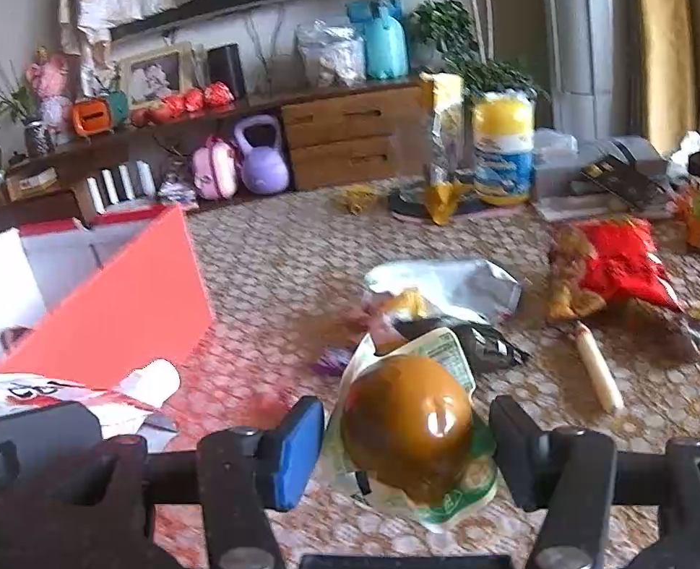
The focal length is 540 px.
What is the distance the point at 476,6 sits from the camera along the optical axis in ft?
4.877

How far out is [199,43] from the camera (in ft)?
5.863

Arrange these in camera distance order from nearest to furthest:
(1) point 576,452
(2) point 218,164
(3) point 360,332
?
(1) point 576,452 → (3) point 360,332 → (2) point 218,164

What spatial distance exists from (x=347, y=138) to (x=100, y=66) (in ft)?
3.247

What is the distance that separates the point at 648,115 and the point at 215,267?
133.4 centimetres

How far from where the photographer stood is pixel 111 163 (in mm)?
1818

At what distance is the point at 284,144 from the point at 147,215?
1.325 m

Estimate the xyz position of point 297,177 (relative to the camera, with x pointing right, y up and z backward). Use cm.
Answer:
(-16.7, 33.5, -167.6)

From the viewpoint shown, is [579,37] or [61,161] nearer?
[579,37]

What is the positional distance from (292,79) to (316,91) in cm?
29.6

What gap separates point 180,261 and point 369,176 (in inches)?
52.48

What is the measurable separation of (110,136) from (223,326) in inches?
62.02

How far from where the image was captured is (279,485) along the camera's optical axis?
9.3cm

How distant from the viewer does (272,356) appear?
0.374 metres

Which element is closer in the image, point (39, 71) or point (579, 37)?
point (579, 37)

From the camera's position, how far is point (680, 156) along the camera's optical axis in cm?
52.8

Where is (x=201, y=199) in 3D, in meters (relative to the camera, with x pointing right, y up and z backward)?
(-0.505, 0.284, -1.764)

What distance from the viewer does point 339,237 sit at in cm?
54.1

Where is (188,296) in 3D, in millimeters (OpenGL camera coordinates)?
(-121, -9, -392)

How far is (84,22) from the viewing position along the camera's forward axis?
5.163 feet

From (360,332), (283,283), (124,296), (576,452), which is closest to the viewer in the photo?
(576,452)

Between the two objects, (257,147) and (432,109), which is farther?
(257,147)

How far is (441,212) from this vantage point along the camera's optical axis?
1.728 ft
